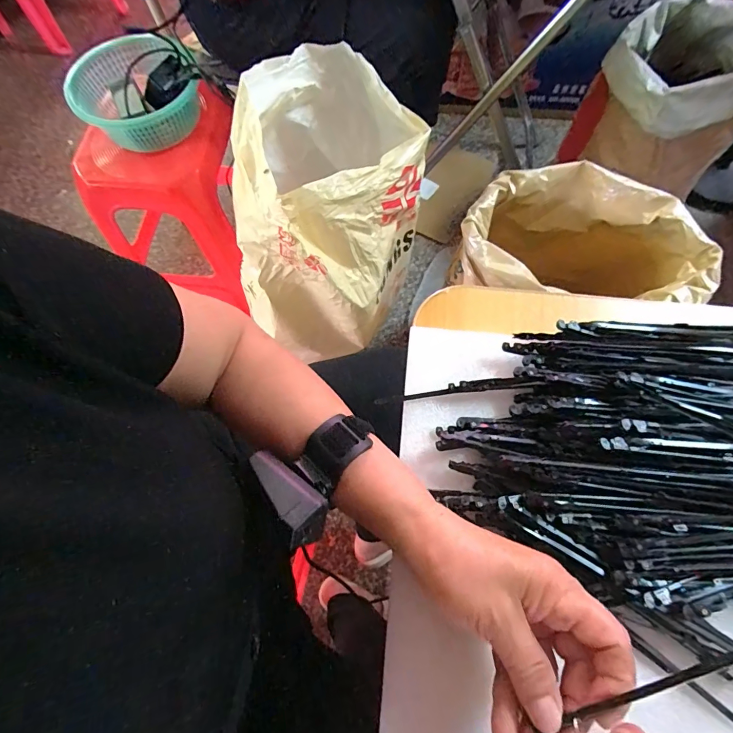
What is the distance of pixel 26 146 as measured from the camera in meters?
1.459

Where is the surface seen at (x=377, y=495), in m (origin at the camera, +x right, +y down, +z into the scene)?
(0.007, 0.084, 0.269)

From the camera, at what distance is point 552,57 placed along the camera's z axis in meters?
1.248

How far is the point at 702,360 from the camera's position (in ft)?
1.091

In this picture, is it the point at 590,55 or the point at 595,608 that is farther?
the point at 590,55

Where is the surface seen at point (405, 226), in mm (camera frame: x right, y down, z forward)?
(75, -269, 784)

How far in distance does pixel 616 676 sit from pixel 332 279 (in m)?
0.530

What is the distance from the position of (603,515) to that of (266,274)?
1.944 ft

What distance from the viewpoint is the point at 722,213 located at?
4.078 ft

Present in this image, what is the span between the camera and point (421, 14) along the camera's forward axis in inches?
29.72

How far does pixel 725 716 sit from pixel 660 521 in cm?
12.4

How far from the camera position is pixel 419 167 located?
68.6cm

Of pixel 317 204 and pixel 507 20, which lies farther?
pixel 507 20

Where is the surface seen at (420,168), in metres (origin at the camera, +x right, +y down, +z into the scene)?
(0.091, -0.334, 0.692)

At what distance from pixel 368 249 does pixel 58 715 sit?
631 millimetres

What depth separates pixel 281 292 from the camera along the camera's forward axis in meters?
0.719

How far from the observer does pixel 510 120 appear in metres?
1.352

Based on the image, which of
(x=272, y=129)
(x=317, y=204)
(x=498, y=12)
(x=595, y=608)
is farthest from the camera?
(x=498, y=12)

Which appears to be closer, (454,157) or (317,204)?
(317,204)

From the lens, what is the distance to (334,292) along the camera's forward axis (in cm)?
65.1

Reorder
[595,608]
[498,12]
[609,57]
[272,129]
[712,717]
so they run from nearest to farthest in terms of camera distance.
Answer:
[595,608] → [712,717] → [272,129] → [609,57] → [498,12]

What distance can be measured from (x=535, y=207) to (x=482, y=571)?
0.683 m

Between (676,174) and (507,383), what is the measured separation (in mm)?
1062
